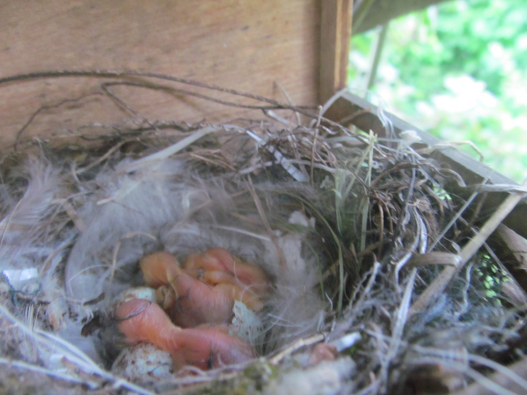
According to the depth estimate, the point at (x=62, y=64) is 6 inches from the camera.
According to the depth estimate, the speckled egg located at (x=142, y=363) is 6 inches from the camera.
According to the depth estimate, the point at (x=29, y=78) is 6 inches from the camera.
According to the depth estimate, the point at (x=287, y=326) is 6 inches from the camera.
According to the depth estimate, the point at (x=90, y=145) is 7 inches from the camera.
